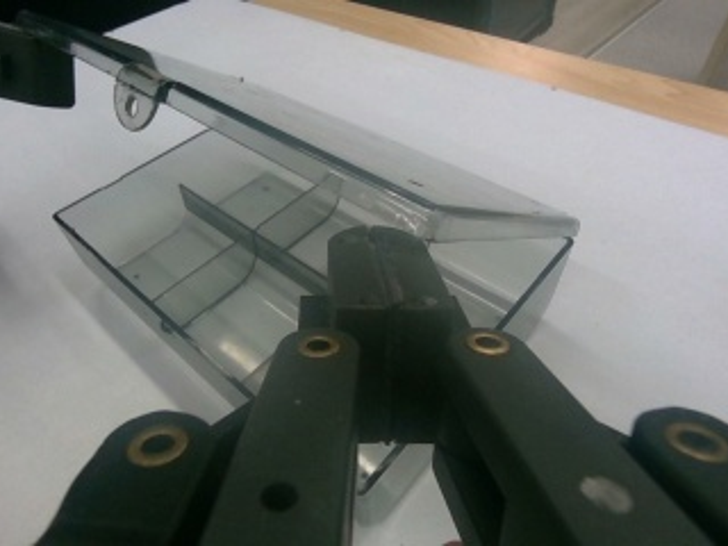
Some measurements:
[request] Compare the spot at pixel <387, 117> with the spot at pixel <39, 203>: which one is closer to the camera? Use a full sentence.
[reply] The nearer to the camera, of the spot at pixel <387, 117> and the spot at pixel <39, 203>, is the spot at pixel <39, 203>.
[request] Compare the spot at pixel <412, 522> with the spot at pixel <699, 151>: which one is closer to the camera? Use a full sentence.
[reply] The nearer to the camera, of the spot at pixel <412, 522> and the spot at pixel <699, 151>, is the spot at pixel <412, 522>.
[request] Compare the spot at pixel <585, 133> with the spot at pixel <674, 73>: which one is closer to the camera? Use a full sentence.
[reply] The nearer to the camera, of the spot at pixel <585, 133> and the spot at pixel <674, 73>, is the spot at pixel <585, 133>.
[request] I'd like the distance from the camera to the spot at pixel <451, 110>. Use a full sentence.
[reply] From the lens, the spot at pixel <451, 110> is about 13.4 inches away.
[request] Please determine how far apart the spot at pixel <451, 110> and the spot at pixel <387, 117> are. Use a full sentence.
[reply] The segment joining the spot at pixel <451, 110> and the spot at pixel <387, 117> has a length of 1.7 inches.
